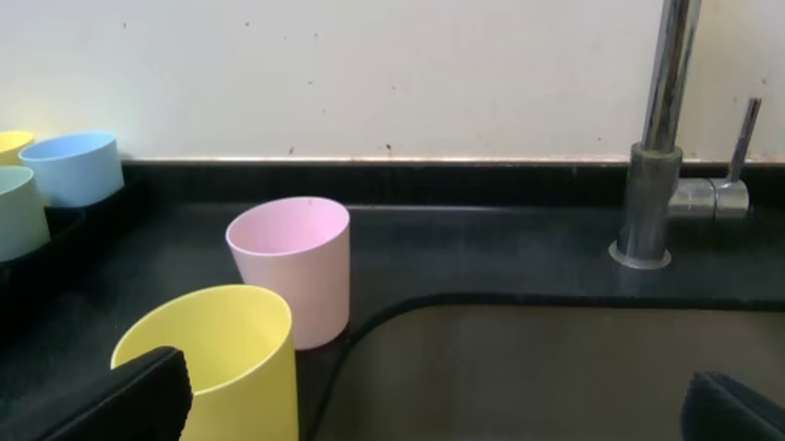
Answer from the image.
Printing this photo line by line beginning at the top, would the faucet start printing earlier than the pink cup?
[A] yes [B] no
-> [A]
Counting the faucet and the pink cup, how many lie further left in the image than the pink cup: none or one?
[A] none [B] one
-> [A]
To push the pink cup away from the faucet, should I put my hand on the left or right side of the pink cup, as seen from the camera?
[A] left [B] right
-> [B]
